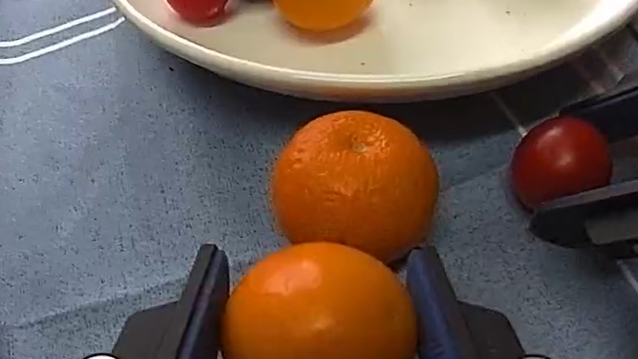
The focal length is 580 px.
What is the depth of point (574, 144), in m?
0.15
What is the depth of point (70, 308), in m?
0.16
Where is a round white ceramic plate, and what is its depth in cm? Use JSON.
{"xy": [447, 26], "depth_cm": 21.8}
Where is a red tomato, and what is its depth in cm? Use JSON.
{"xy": [562, 159], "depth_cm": 15.4}
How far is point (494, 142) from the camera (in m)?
0.19
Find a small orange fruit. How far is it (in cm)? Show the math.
Position in the image: (321, 331)
Endpoints: (221, 333), (416, 333)
Size in the image = 416 - 221 = 195 px
Real size ≈ 3.5 cm
Depth = focal length · real size / size in the image = 580 · 3.5 / 195 = 10.4 cm
